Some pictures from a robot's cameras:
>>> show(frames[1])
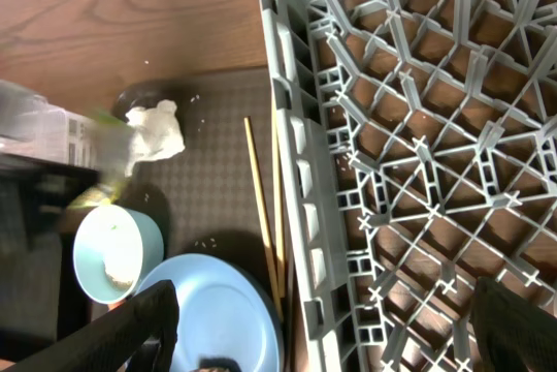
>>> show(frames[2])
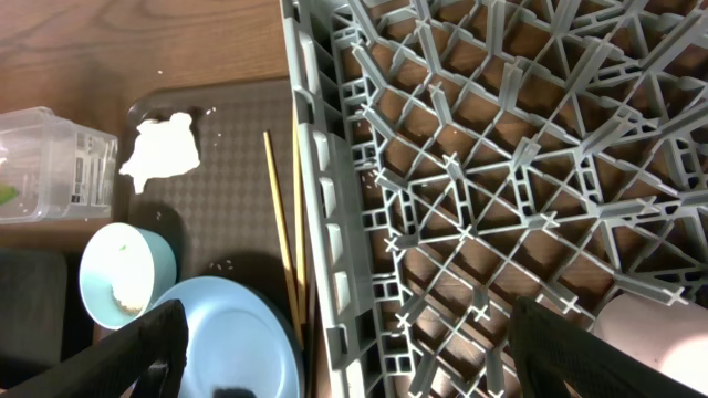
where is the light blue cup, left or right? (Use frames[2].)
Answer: left
